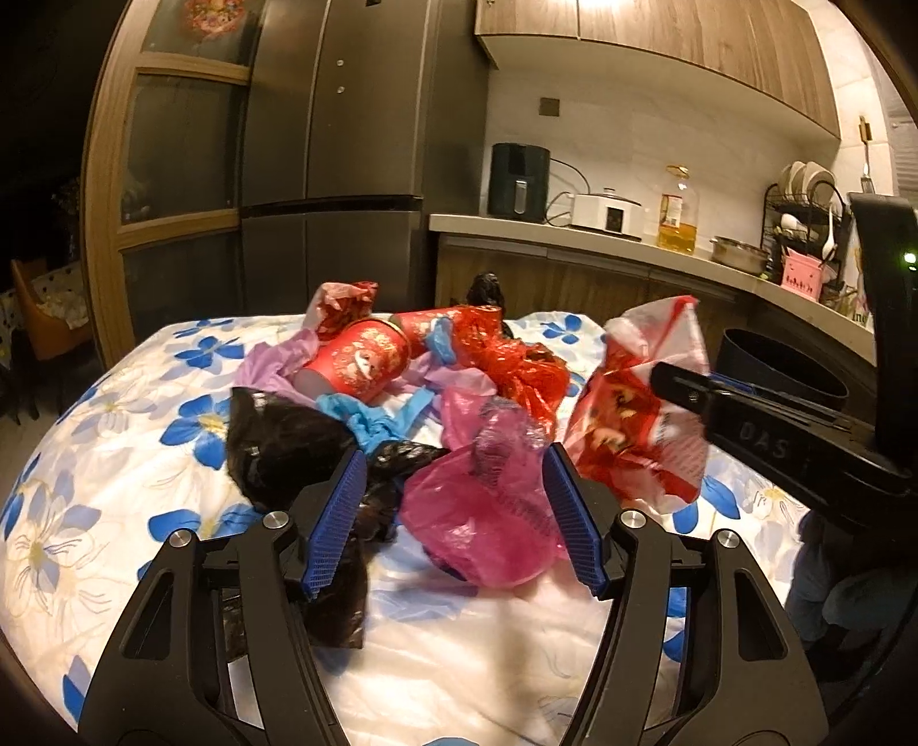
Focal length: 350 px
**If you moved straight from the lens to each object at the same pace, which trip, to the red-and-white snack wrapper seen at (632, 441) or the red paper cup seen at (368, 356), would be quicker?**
The red-and-white snack wrapper.

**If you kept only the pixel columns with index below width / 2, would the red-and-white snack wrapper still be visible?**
No.

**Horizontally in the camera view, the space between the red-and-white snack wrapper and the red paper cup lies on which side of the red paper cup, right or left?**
Right.

